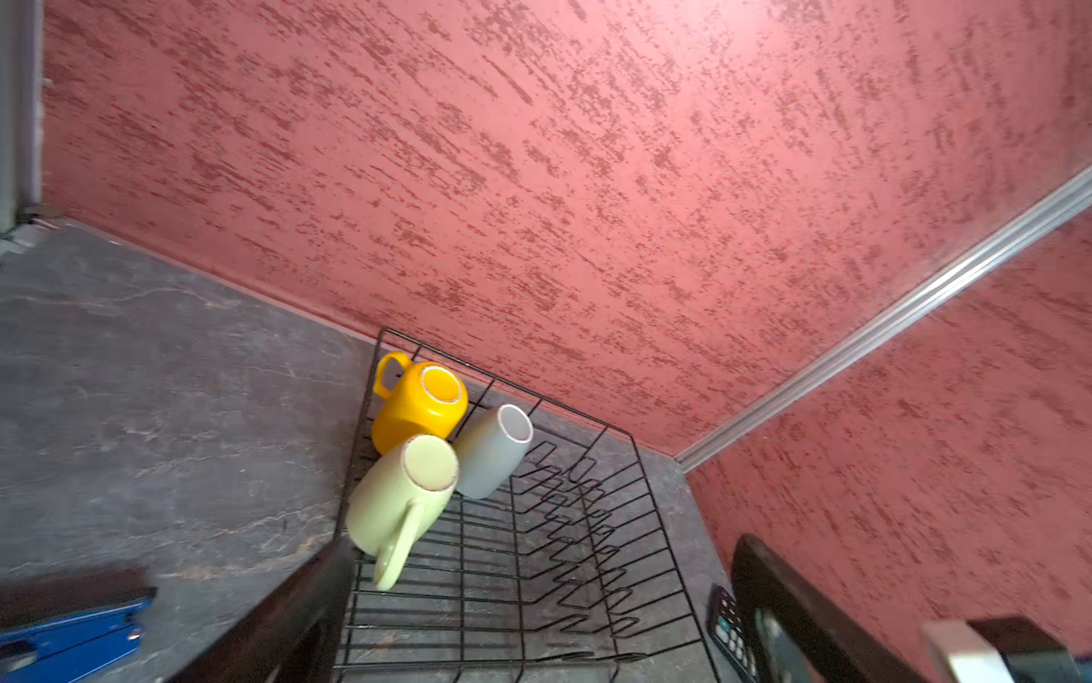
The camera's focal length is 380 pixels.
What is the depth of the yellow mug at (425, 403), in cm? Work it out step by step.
Physical size: about 9.8 cm
Opposite edges: (381, 403), (469, 404)
Apparent size = sqrt((469 - 381)^2 + (404 - 403)^2) = 88 px
Depth = focal length * physical size / apparent size = 380 * 9.8 / 88 = 42.3 cm
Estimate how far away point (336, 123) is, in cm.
40.9
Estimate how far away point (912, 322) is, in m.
0.76
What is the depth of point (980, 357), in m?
0.67
